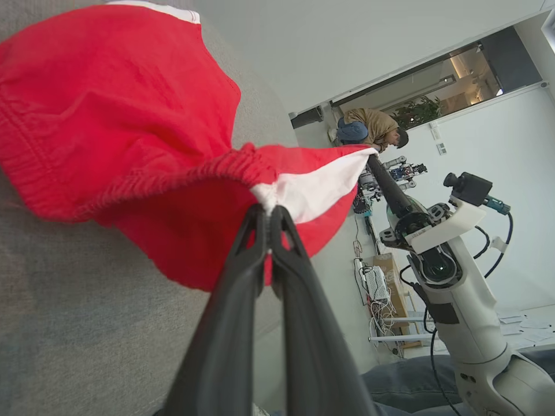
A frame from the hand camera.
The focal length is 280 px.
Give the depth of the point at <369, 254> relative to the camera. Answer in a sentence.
That's 325.0cm.
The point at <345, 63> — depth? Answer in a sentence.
That's 102.9cm.
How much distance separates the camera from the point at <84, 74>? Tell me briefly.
Depth: 15.8cm.
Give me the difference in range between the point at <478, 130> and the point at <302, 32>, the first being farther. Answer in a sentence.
The point at <478, 130> sits 261.0cm further back.
